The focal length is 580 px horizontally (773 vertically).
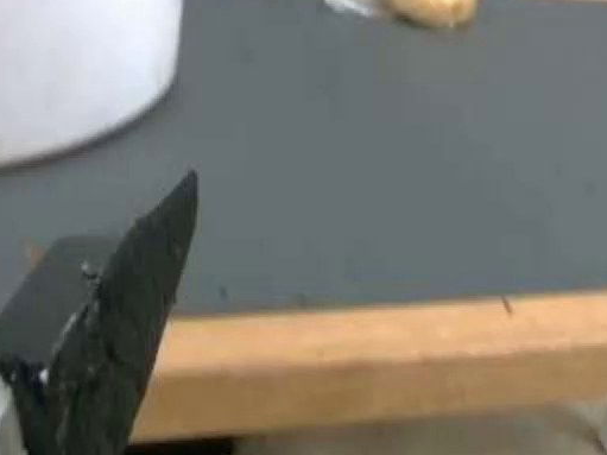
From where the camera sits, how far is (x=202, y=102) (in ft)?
1.10

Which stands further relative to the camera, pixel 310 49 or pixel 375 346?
pixel 310 49

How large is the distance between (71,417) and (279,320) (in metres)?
0.14

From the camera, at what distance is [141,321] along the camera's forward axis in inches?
4.31

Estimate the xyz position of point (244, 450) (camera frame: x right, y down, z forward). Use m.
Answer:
(-0.113, 0.334, 1.187)

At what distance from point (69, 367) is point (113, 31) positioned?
209mm

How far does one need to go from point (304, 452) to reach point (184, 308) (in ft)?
3.32

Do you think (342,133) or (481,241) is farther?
(342,133)

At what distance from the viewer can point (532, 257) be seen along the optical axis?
9.86 inches

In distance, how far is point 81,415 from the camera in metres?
0.09

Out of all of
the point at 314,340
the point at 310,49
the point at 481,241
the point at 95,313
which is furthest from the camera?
the point at 310,49

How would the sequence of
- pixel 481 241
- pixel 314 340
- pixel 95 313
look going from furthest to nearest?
1. pixel 481 241
2. pixel 314 340
3. pixel 95 313

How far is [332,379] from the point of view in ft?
0.71

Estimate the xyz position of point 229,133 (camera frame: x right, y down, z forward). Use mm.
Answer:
(-38, -37, 313)

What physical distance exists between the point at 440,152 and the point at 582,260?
0.298 ft

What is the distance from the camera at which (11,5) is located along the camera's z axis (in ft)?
0.78

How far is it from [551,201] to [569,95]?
12.9cm

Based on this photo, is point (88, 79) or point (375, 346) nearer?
point (375, 346)

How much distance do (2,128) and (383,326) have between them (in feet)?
0.57

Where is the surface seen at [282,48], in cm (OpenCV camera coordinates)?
(-1.3, -9.4, 40.6)

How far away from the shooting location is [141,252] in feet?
0.36

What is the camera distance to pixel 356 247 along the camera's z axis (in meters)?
0.25

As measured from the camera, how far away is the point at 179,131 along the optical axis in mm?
311
